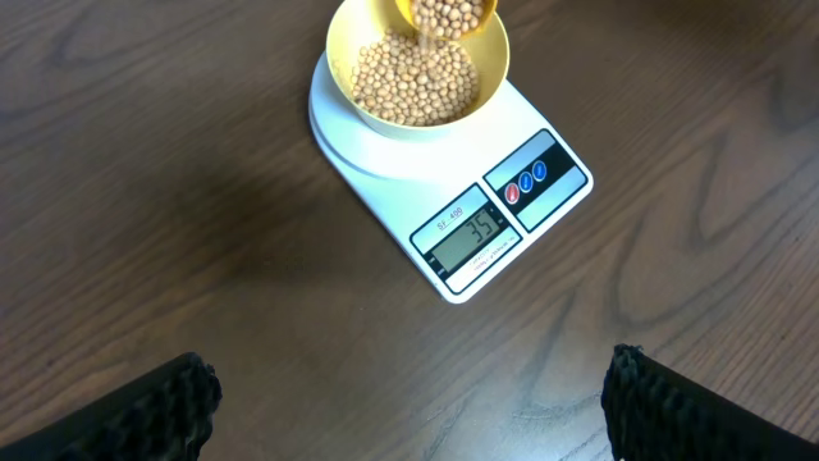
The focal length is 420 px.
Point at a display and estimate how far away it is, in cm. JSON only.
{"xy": [479, 228], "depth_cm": 30.7}
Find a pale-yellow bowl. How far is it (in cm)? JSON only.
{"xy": [488, 46], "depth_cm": 29.0}
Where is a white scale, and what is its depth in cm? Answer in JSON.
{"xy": [467, 192], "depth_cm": 30.9}
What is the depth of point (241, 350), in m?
0.295
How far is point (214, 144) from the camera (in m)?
0.334
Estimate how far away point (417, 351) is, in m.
0.300
